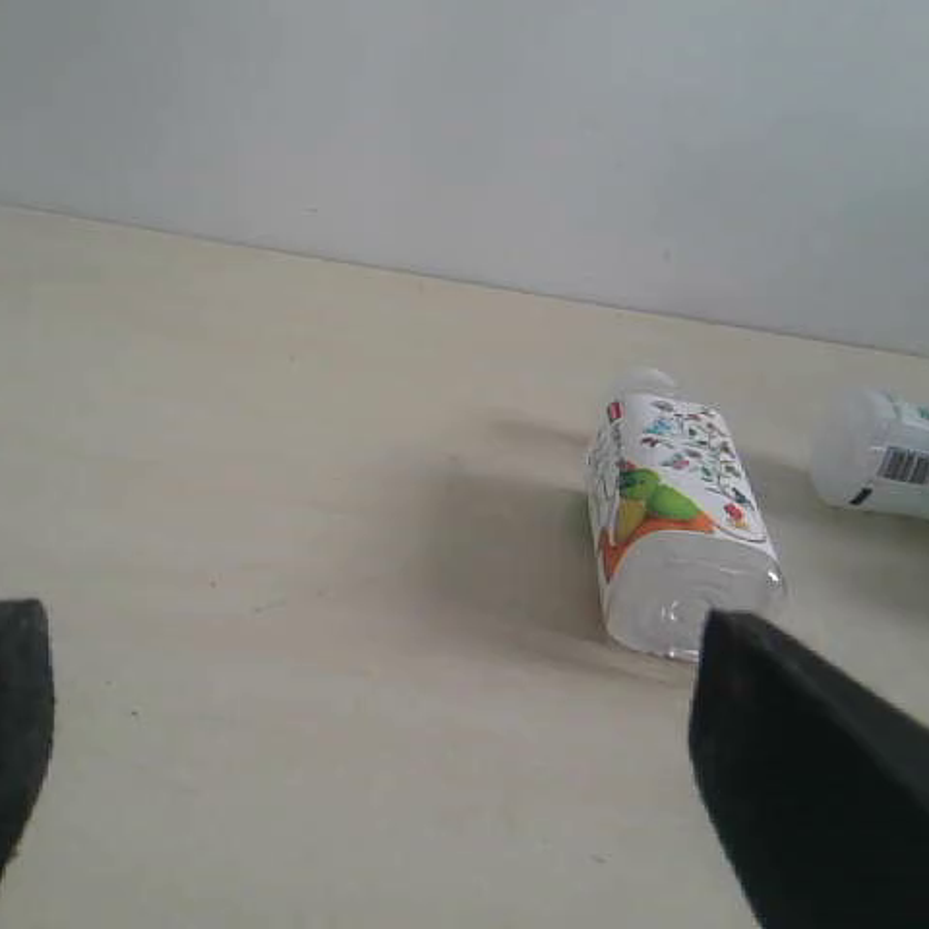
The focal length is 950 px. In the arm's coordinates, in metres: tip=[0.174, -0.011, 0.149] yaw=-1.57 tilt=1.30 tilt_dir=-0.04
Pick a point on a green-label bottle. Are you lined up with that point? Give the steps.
Green-label bottle: at (918, 461)
Going straight down, the gripper lands: below the picture
Error right in the picture ~ 0.293 m
Error up in the picture ~ 0.294 m
Picture right, in the arm's axes = (cos(yaw), sin(yaw)) = (cos(-1.57), sin(-1.57)) = (0.001, -1.000)
Picture up, in the arm's axes = (-sin(yaw), cos(yaw)) = (1.000, 0.001)
Move = error right * picture right + error up * picture up = 0.293 * (0.001, -1.000) + 0.294 * (1.000, 0.001) = (0.294, -0.293) m
Target = tip + move = (0.174, -0.011) + (0.294, -0.293) = (0.468, -0.304) m
Length of the move = sqrt(0.294**2 + (-0.293)**2) = 0.415 m
Lined up (within 0.02 m)? 0.415 >= 0.02, so no
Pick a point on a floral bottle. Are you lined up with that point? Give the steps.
Floral bottle: at (674, 527)
Going straight down, the gripper lands: below the picture
Error right in the picture ~ 0.133 m
Error up in the picture ~ 0.191 m
Picture right, in the arm's axes = (cos(yaw), sin(yaw)) = (cos(-1.57), sin(-1.57)) = (0.001, -1.000)
Picture up, in the arm's axes = (-sin(yaw), cos(yaw)) = (1.000, 0.001)
Move = error right * picture right + error up * picture up = 0.133 * (0.001, -1.000) + 0.191 * (1.000, 0.001) = (0.191, -0.133) m
Target = tip + move = (0.174, -0.011) + (0.191, -0.133) = (0.365, -0.144) m
Length of the move = sqrt(0.191**2 + (-0.133)**2) = 0.233 m
Lined up (within 0.02 m)? 0.233 >= 0.02, so no
